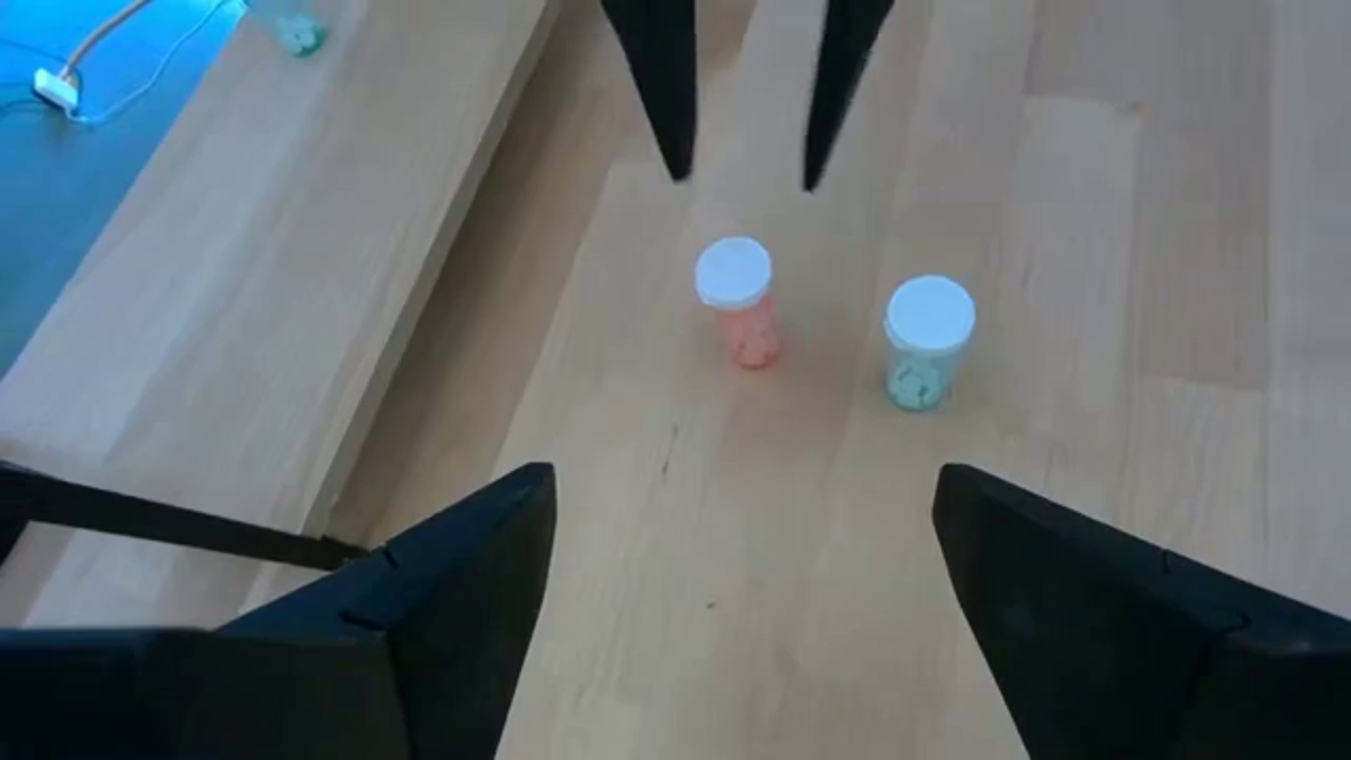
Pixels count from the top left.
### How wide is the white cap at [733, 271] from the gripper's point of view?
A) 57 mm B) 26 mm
B) 26 mm

